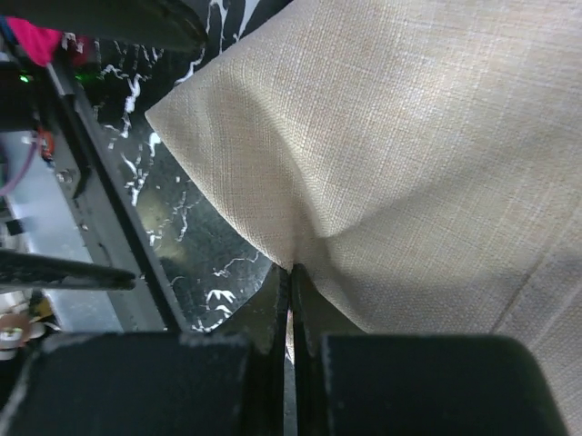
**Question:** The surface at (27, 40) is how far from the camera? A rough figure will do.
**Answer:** 0.28 m.

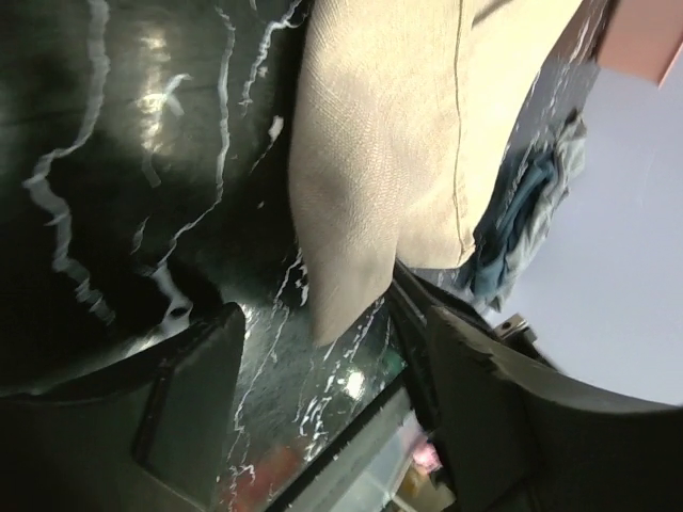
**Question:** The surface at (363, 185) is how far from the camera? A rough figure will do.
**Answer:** 0.14 m.

